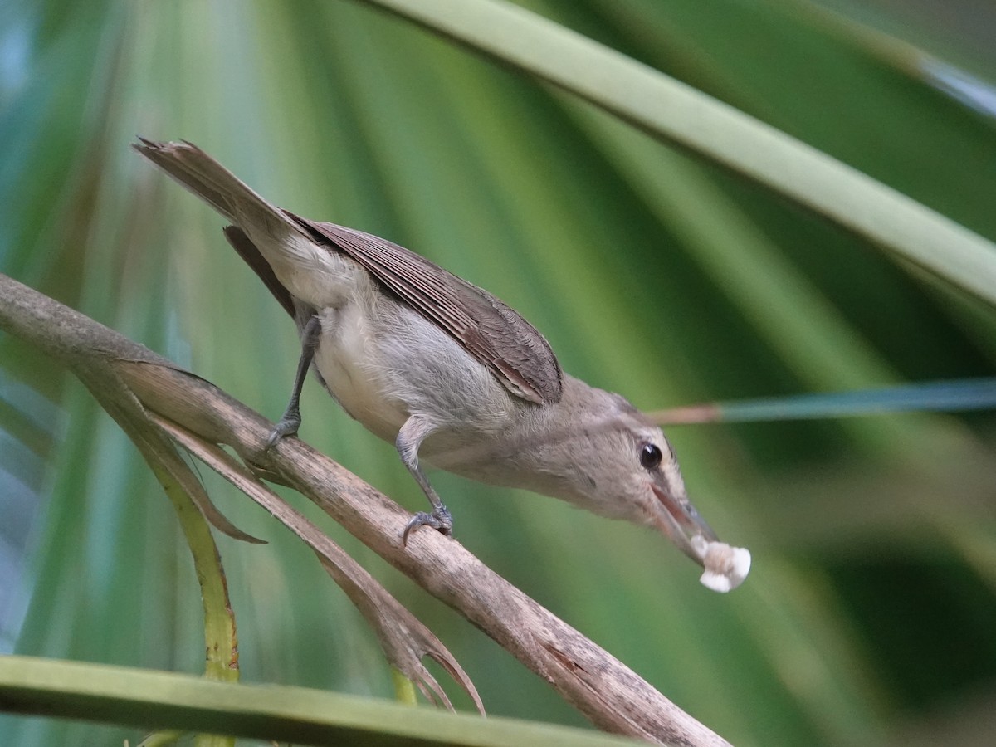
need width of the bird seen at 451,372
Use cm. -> 4.7 centimeters
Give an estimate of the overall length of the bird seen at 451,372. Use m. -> 0.135 meters
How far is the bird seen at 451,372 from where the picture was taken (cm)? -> 27.0 centimeters
